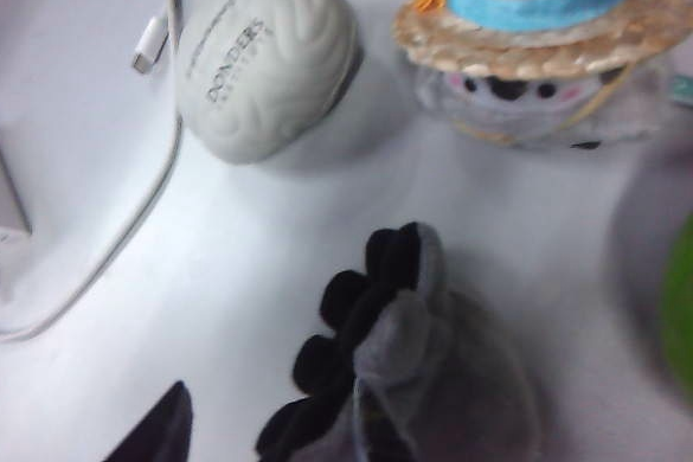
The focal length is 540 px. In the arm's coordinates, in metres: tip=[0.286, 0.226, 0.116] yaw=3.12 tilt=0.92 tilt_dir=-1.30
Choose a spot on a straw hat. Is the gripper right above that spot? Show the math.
Straw hat: at (541, 0)
Spot straight below the gripper: (302, 382)
Error right in the picture ≈ 0.053 m
Error up in the picture ≈ 0.083 m
Picture right, in the arm's axes = (cos(yaw), sin(yaw)) = (cos(3.12), sin(3.12)) = (-1.000, 0.022)
Picture up, in the arm's axes = (-sin(yaw), cos(yaw)) = (-0.022, -1.000)
Move = error right × picture right + error up × picture up = 0.053 × (-1.000, 0.022) + 0.083 × (-0.022, -1.000) = (-0.055, -0.082) m
Target = tip + move = (0.286, 0.226) + (-0.055, -0.082) = (0.231, 0.144) m
Distance to move = √((-0.055)² + (-0.082)²) = 0.099 m
Lined up (within 0.02 m)? 0.099 ≥ 0.02, so no
